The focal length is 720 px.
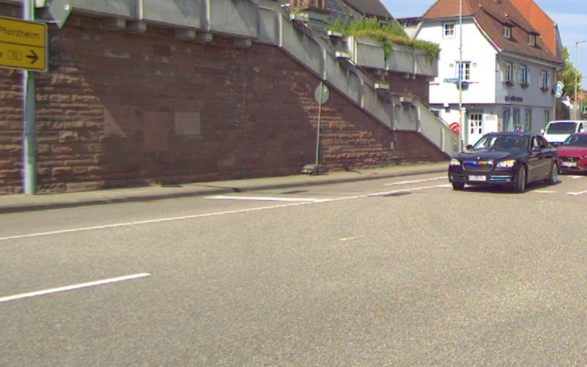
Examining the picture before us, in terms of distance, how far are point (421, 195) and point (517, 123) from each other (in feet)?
93.0

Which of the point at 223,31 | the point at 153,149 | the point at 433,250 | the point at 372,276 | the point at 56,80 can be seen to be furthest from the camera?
the point at 223,31

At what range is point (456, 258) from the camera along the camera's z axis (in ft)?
26.4

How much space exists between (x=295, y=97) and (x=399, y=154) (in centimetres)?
702

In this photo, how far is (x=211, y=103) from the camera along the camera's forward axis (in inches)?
851

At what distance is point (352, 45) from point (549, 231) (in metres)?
21.9

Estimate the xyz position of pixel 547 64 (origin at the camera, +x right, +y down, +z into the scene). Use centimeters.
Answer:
(1760, -798, 4793)

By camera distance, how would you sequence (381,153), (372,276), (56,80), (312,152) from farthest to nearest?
(381,153), (312,152), (56,80), (372,276)

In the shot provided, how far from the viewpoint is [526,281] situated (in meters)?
6.80

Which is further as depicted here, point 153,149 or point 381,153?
point 381,153

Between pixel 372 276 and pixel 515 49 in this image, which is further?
pixel 515 49

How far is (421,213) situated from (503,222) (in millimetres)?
1582

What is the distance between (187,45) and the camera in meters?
20.8

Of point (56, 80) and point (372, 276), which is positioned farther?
point (56, 80)

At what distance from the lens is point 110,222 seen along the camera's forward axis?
11316mm

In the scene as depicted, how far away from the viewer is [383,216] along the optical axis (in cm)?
1179

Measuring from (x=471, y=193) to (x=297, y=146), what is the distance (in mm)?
9795

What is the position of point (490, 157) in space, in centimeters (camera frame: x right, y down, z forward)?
(480, -60, 1709)

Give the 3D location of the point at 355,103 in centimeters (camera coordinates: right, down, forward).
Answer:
(233, -288, 2702)

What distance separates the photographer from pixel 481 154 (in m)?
17.1

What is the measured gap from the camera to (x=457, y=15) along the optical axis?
140 feet

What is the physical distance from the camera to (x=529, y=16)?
5624cm

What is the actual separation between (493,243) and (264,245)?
2.87m
